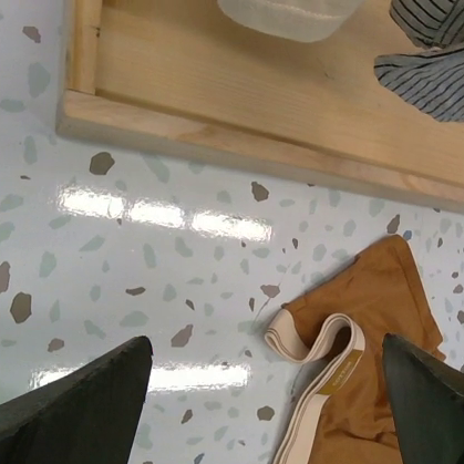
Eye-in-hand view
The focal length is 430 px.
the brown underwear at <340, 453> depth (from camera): 44.0cm.
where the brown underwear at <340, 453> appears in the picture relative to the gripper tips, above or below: Below.
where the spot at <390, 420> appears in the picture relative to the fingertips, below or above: Below.
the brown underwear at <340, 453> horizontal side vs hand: Right.
